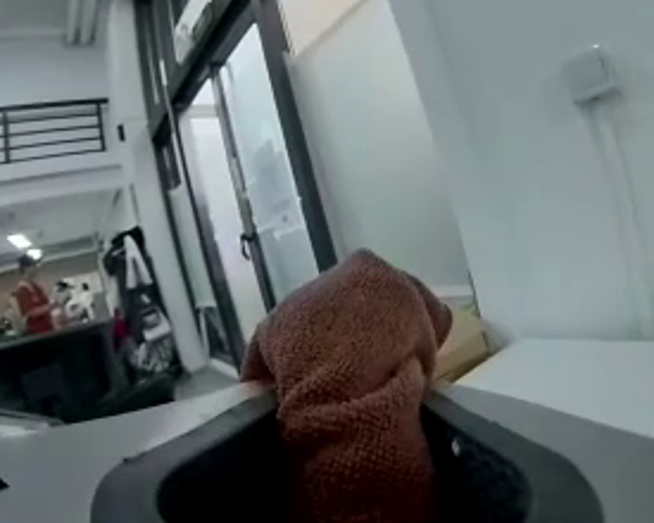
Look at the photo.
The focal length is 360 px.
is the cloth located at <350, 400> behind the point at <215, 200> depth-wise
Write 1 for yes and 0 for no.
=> 0
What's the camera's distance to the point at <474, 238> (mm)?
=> Looks like 790 millimetres.
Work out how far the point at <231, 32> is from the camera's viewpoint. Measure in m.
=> Its depth is about 1.972 metres.
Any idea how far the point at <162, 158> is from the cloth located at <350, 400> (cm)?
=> That's roughly 422.8 centimetres.
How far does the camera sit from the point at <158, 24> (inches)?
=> It's about 115.0 inches away.
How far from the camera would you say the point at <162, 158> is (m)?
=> About 3.712 metres.
